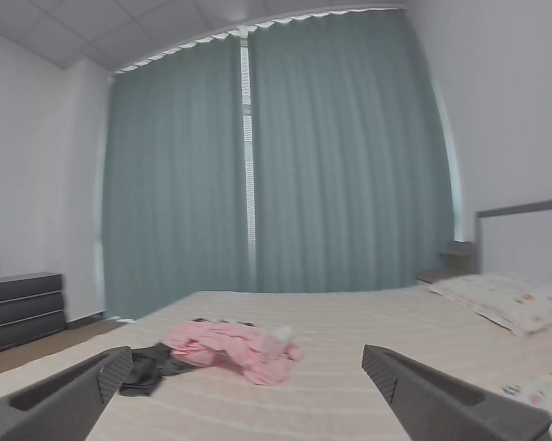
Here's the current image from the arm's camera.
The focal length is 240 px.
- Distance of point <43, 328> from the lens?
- 1444 millimetres
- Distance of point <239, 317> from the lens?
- 1107 millimetres
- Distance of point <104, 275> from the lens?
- 2117 millimetres
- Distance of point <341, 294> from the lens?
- 1470 millimetres
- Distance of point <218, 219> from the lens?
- 1961 millimetres
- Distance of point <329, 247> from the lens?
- 1827 millimetres
